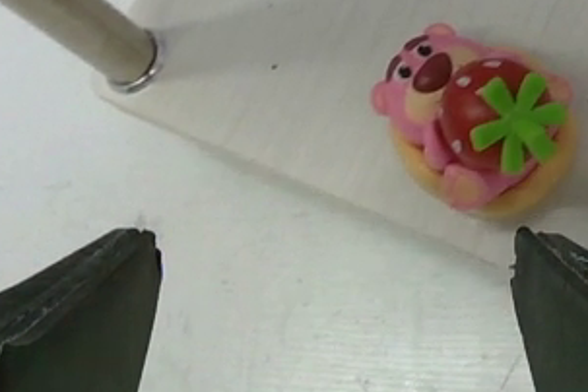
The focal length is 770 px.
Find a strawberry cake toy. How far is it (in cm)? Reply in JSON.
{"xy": [484, 125], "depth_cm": 19.5}
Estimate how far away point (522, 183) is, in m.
0.223
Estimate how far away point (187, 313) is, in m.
0.343
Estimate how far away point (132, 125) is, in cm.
40.0
